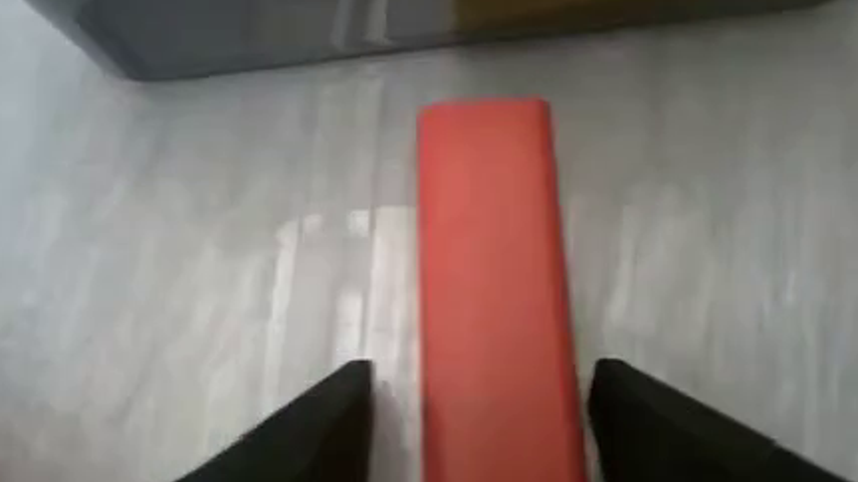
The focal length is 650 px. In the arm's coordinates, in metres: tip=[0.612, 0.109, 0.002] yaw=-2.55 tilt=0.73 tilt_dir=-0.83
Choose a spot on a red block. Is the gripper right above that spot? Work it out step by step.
Red block: pixel (500, 319)
Where the gripper would land: (465, 395)
Offset right in the image ~ 0.006 m
Offset up in the image ~ 0.008 m
Image right, in the arm's axes = (cos(yaw), sin(yaw)) = (cos(-2.55), sin(-2.55)) = (-0.830, -0.558)
Image up, in the arm's axes = (-sin(yaw), cos(yaw)) = (0.558, -0.830)
Move = offset right * image right + offset up * image up = 0.006 * (-0.830, -0.558) + 0.008 * (0.558, -0.830) = (-0.001, -0.010) m
New position = tip + move = (0.612, 0.109) + (-0.001, -0.010) = (0.611, 0.099) m
Length of the move = sqrt((-0.001)**2 + (-0.010)**2) = 0.010 m
Lined up (within 0.02 m)? 0.010 < 0.02, so yes
